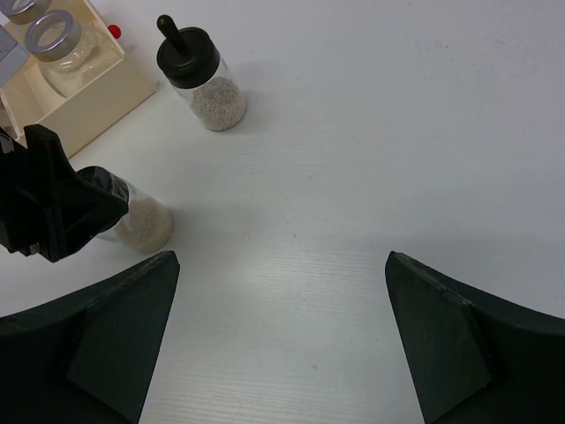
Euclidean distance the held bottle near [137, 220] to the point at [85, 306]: 280 mm.
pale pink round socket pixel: Not visible.
